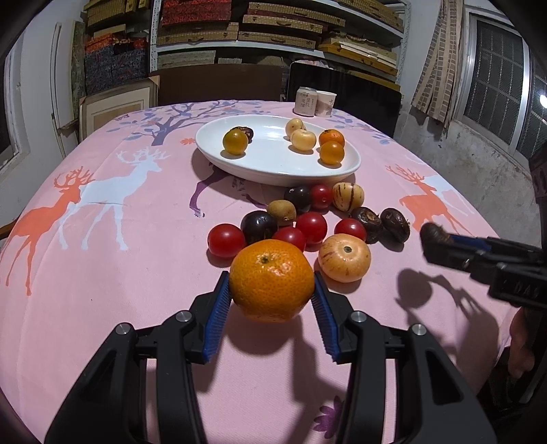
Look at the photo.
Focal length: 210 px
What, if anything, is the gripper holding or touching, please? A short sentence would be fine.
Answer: The gripper appears to be holding a round orange fruit between its fingertips.
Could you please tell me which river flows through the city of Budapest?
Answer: The Danube flows through Budapest.
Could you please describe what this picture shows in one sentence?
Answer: A black gripper reaches over a table with a pink, deer-patterned cloth, where assorted fruits lie on and around a white dish, with shelves of cases in the background.
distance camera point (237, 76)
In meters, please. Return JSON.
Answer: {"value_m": 1.121}
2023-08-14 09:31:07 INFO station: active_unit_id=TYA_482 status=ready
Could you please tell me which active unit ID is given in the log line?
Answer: TYA_482
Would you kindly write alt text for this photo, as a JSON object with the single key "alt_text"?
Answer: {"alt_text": "Black gripper fingers at a round orange fruit above a pink tablecloth with deer and trees, with more fruit and a white dish behind"}
